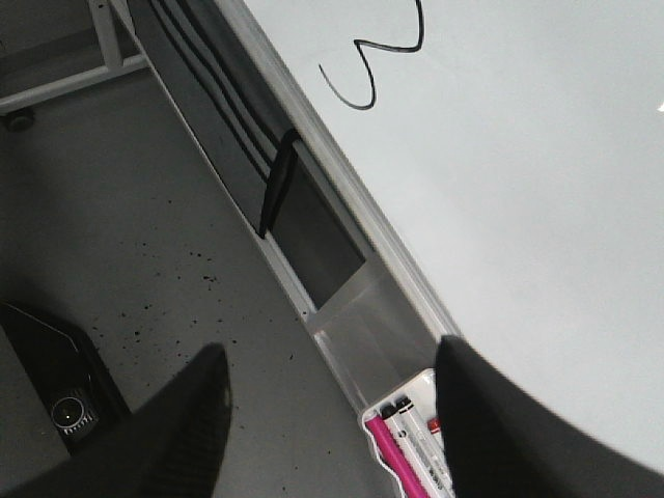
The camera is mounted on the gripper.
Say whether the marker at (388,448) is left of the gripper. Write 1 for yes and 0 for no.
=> 0
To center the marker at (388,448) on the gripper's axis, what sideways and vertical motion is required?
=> right: 4.8cm / down: 25.2cm
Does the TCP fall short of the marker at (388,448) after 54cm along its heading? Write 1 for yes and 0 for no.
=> 0
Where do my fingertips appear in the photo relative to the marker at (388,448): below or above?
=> above
